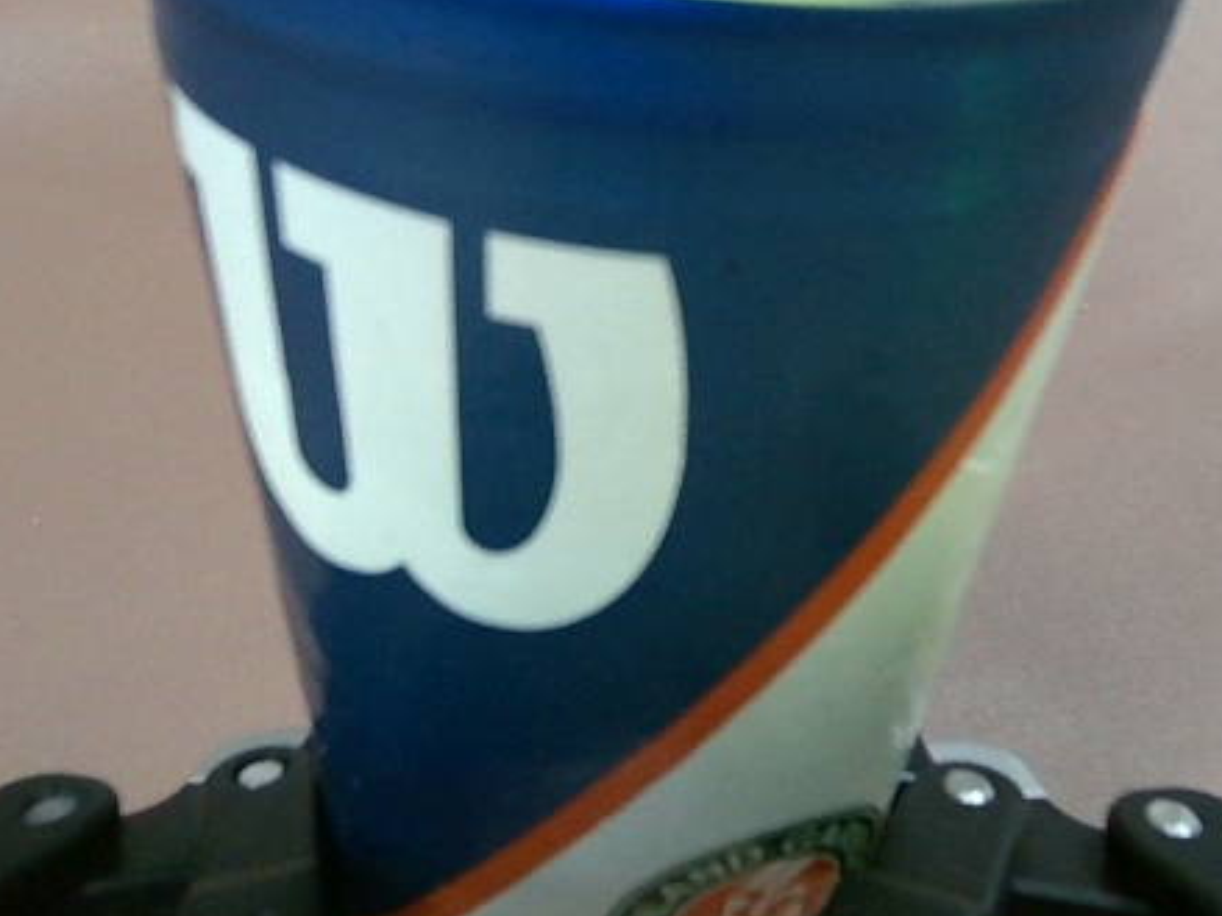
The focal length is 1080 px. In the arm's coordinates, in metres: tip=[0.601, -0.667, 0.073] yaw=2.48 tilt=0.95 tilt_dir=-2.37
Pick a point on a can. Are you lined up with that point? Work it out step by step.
Can: pixel (661, 51)
Going straight down, the gripper lands at: (577, 906)
Offset right in the picture ≈ -0.016 m (measured parallel to the ground, though from here the point appears right of the landing spot)
Offset up in the picture ≈ -0.030 m (measured parallel to the ground, though from here the point appears above the landing spot)
Picture right, in the arm's axes = (cos(yaw), sin(yaw)) = (cos(2.48), sin(2.48)) = (-0.789, 0.614)
Picture up, in the arm's axes = (-sin(yaw), cos(yaw)) = (-0.614, -0.789)
Move = offset right × picture right + offset up × picture up = -0.016 × (-0.789, 0.614) + (-0.030) × (-0.614, -0.789) = (0.031, 0.014) m
Target = tip + move = (0.601, -0.667) + (0.031, 0.014) = (0.632, -0.653) m
Length of the move = √(0.031² + 0.014²) = 0.034 m
Lined up (within 0.02 m)? 0.034 ≥ 0.02, so no
